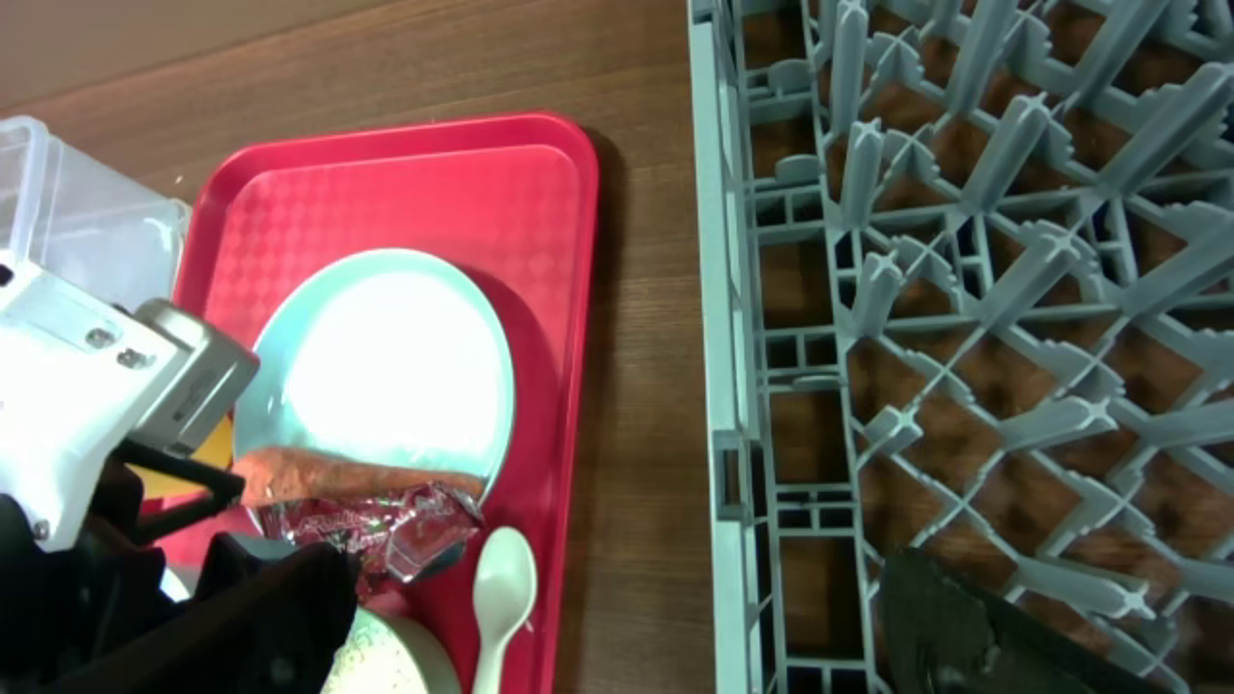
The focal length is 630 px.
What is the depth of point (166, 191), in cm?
47.4
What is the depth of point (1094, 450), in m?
0.250
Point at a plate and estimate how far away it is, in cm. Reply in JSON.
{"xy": [382, 384], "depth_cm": 36.6}
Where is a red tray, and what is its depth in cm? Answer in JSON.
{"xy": [469, 191], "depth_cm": 38.3}
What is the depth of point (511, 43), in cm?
40.4
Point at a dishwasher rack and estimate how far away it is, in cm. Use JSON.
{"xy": [816, 201], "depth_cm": 30.2}
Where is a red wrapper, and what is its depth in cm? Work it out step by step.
Position in the image: (396, 529)
Opposite edges: (366, 498), (377, 590)
Size in pixels = sqrt((377 - 366)^2 + (590 - 498)^2) = 93 px
Physical size: about 4.7 cm
Depth = focal length * physical size / size in pixels = 630 * 4.7 / 93 = 31.8 cm
